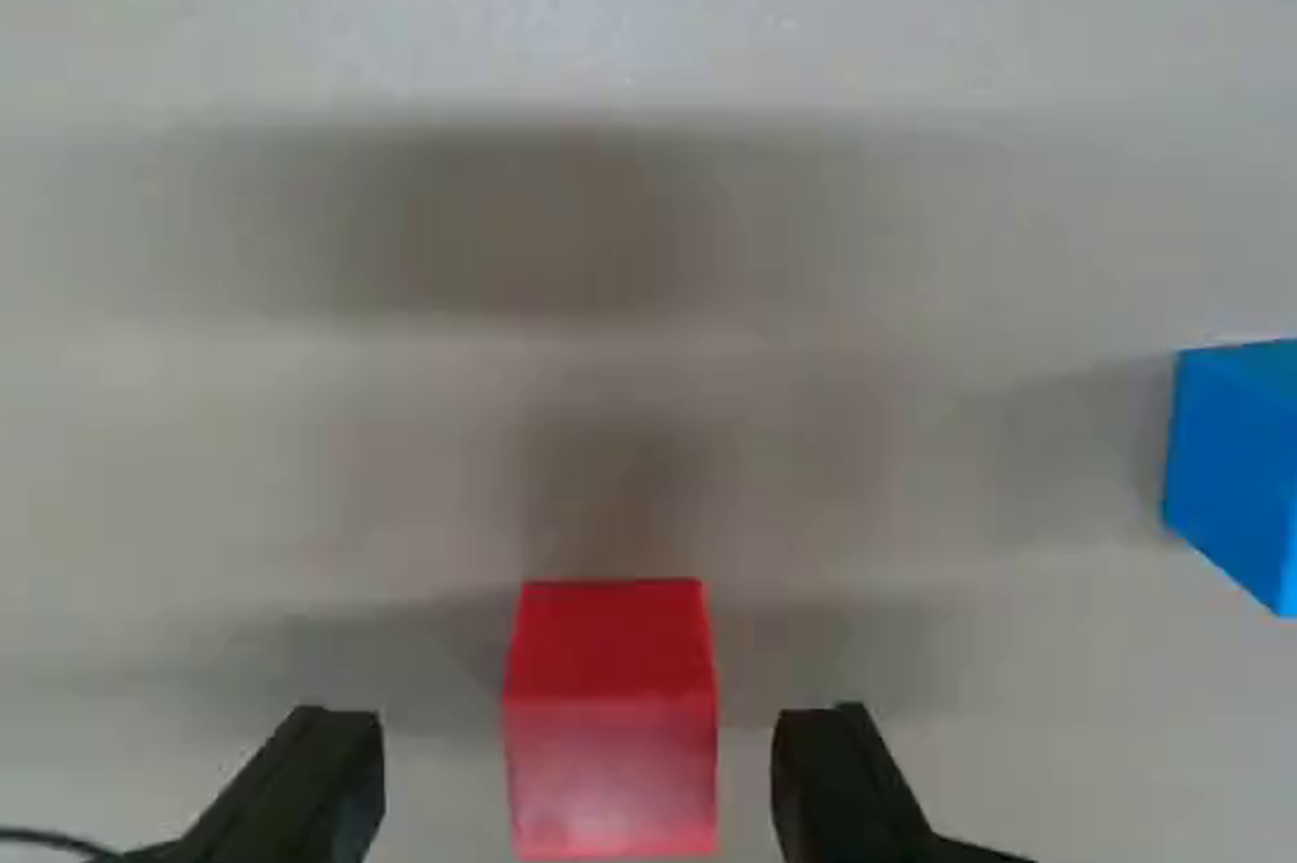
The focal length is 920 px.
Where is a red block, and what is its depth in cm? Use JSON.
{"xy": [612, 714], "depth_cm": 14.5}
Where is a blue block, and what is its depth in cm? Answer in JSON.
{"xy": [1281, 449], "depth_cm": 14.2}
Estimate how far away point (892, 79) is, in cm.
14.5
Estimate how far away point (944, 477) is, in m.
0.172
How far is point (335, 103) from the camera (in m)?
0.143
